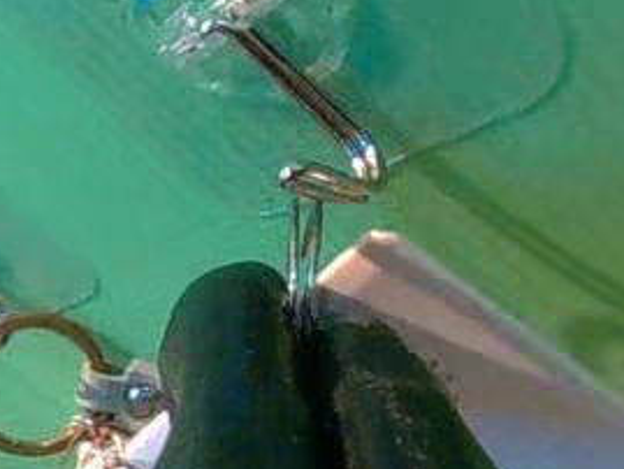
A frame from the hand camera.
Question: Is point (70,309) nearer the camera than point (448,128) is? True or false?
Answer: false

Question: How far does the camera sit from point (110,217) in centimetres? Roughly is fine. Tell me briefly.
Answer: I'd say 14 cm.

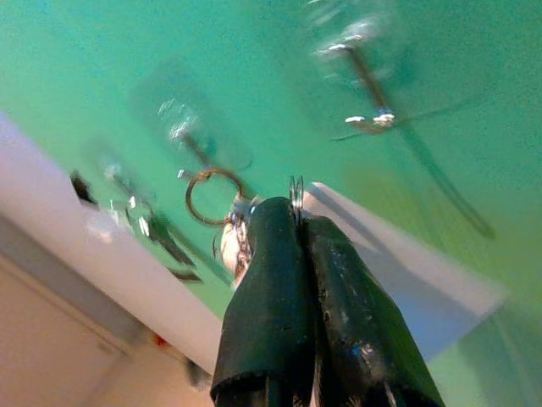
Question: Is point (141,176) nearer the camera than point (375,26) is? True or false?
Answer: false

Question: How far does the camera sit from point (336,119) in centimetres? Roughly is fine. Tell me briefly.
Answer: I'd say 11 cm.

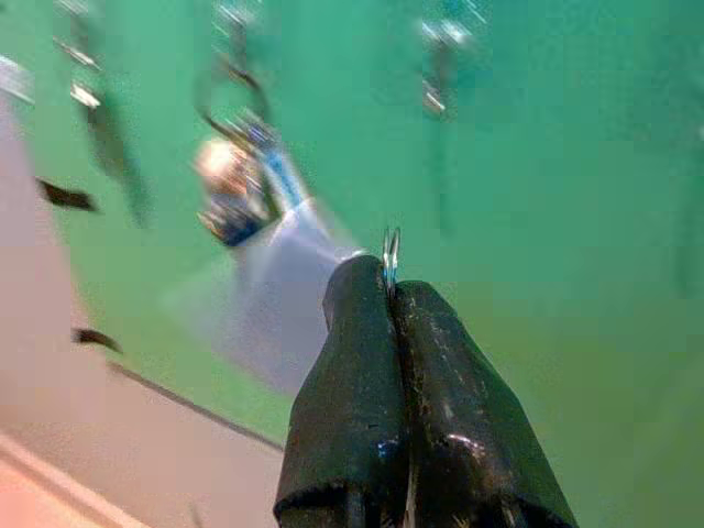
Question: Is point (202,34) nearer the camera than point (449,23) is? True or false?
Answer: false

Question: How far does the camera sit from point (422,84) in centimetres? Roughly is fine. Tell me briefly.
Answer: I'd say 18 cm.

